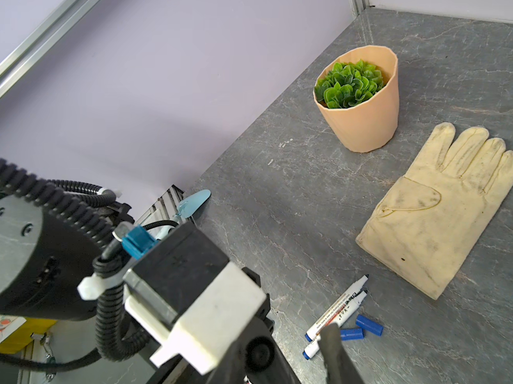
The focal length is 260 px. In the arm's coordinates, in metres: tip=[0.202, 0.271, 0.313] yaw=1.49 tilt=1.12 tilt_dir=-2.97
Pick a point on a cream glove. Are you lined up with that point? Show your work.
Cream glove: pixel (424, 228)
Where the gripper would land if it went straight down: (395, 379)
Offset right in the picture: about 0.081 m
Offset up in the picture: about 0.173 m
Picture right, in the arm's axes = (cos(yaw), sin(yaw)) = (cos(1.49), sin(1.49)) = (0.081, 0.997)
Picture up, in the arm's axes = (-sin(yaw), cos(yaw)) = (-0.997, 0.081)
Move = offset right * picture right + offset up * picture up = 0.081 * (0.081, 0.997) + 0.173 * (-0.997, 0.081) = (-0.166, 0.095) m
New position = tip + move = (0.202, 0.271) + (-0.166, 0.095) = (0.036, 0.366) m
Distance to move = sqrt((-0.166)^2 + 0.095^2) = 0.191 m
Lined up (within 0.02 m)? 0.191 >= 0.02, so no
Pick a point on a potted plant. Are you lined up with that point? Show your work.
Potted plant: pixel (356, 91)
Where the gripper would land if it went straight down: (395, 379)
Offset right in the picture: about 0.041 m (measured in the arm's xy plane; from this camera angle, the point appears left of the landing spot)
Offset up in the picture: about 0.359 m
Picture right, in the arm's axes = (cos(yaw), sin(yaw)) = (cos(1.49), sin(1.49)) = (0.081, 0.997)
Picture up, in the arm's axes = (-sin(yaw), cos(yaw)) = (-0.997, 0.081)
Move = offset right * picture right + offset up * picture up = 0.041 * (0.081, 0.997) + 0.359 * (-0.997, 0.081) = (-0.355, 0.070) m
New position = tip + move = (0.202, 0.271) + (-0.355, 0.070) = (-0.153, 0.341) m
Distance to move = sqrt((-0.355)^2 + 0.070^2) = 0.362 m
Lined up (within 0.02 m)? 0.362 >= 0.02, so no
